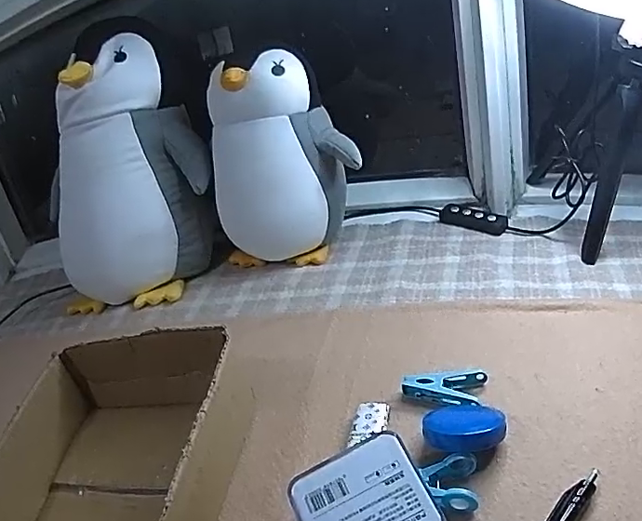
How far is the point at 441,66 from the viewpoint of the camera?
1.811ft

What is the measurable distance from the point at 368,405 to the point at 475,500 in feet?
0.342

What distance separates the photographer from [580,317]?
398mm

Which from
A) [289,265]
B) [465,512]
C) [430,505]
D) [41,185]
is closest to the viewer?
[430,505]

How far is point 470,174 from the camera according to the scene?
1.913 feet

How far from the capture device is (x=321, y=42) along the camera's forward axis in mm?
566

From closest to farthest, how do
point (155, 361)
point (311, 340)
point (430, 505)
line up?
point (430, 505)
point (155, 361)
point (311, 340)

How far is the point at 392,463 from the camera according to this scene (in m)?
0.281

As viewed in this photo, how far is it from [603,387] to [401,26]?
0.393 meters

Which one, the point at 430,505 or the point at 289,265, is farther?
the point at 289,265

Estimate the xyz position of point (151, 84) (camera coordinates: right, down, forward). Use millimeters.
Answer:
(-171, -179, 534)

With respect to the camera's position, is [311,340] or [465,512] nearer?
[465,512]

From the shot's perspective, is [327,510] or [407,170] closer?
[327,510]

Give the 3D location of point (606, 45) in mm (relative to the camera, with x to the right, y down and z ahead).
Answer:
(228, -203, 435)

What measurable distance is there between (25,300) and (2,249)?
0.558ft

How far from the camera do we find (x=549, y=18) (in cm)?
46.9

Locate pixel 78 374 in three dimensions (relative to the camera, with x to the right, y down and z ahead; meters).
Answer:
(-0.200, 0.079, 0.434)

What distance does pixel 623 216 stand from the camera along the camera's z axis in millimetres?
517

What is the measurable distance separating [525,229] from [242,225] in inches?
10.51

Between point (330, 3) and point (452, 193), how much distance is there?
0.238 m

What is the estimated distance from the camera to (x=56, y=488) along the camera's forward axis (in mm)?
380

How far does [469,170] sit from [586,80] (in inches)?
6.46

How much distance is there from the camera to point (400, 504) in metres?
0.262
